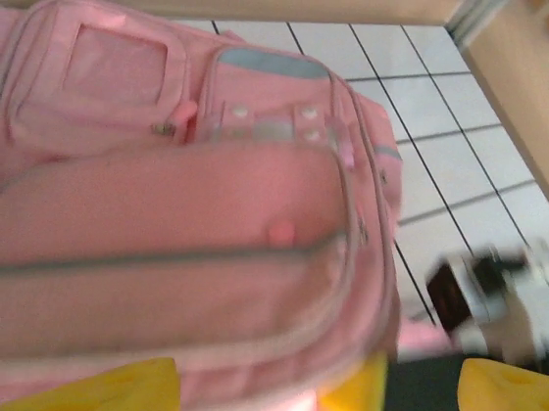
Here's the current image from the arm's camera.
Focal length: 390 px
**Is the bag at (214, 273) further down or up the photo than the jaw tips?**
up

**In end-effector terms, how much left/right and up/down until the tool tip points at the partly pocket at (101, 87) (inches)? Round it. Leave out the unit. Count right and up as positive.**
[-7, 2]

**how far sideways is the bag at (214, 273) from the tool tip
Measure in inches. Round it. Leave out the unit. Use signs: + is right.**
-2

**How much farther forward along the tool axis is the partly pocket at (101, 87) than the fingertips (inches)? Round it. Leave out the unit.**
10

